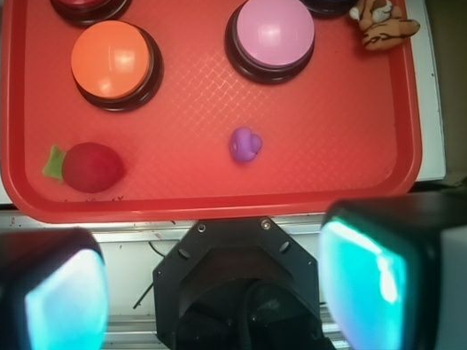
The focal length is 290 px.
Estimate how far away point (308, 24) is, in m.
0.26
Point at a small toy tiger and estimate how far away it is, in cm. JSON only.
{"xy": [383, 24], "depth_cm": 26.4}
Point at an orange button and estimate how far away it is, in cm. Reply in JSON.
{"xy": [111, 58], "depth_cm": 25.0}
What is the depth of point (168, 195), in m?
0.28
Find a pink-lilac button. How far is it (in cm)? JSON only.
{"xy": [275, 31], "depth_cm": 25.5}
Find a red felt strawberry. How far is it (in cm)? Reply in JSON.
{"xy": [92, 167], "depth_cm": 24.4}
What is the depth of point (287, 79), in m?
0.28
